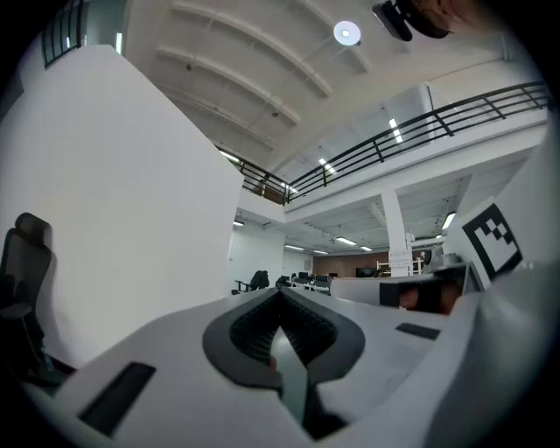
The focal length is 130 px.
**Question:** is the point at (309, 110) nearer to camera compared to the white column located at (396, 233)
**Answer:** no

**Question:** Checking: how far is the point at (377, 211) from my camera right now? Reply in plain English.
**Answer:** Roughly 250 centimeters from the viewpoint.

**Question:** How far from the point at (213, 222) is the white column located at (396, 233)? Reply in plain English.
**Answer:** roughly 216 centimeters

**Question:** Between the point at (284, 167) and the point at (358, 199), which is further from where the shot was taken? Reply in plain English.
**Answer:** It's the point at (284, 167).

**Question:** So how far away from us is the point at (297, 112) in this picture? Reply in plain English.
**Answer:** The depth is 396 centimeters.

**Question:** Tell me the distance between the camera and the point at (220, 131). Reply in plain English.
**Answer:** Looks like 460 centimeters.

